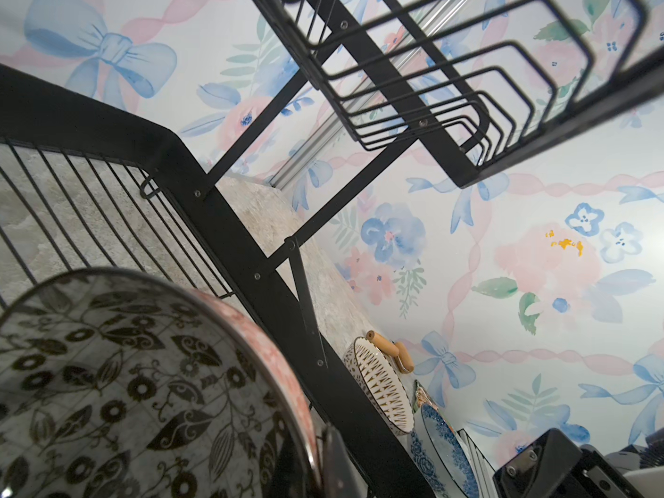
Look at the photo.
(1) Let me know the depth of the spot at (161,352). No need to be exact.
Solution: ~12 centimetres
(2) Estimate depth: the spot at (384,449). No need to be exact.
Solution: ~28 centimetres
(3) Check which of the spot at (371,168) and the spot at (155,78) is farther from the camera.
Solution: The spot at (155,78)
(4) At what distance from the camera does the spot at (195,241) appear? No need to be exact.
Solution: ~33 centimetres
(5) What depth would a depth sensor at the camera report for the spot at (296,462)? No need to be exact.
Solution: ~7 centimetres
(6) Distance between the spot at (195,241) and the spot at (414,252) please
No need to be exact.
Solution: ~55 centimetres
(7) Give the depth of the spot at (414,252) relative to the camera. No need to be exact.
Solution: ~76 centimetres
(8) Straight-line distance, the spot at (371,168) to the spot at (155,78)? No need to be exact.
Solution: ~28 centimetres
